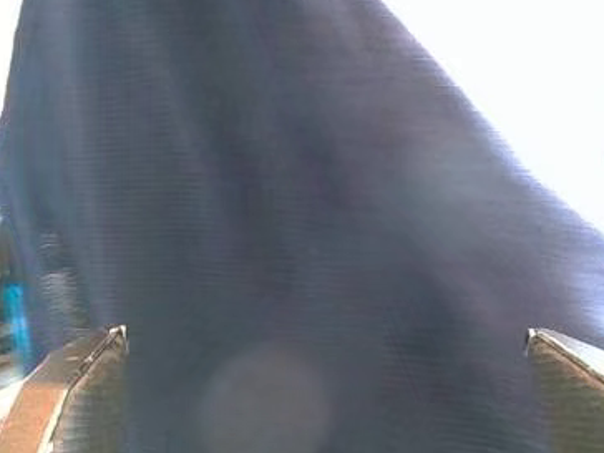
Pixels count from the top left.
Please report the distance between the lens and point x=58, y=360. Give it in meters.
around 0.094 m
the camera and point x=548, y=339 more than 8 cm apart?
yes
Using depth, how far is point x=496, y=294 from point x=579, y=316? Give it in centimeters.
around 1.6 cm
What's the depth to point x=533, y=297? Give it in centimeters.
around 12.2 cm
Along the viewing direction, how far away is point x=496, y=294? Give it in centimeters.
around 12.1 cm
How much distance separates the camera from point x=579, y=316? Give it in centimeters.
around 12.2 cm
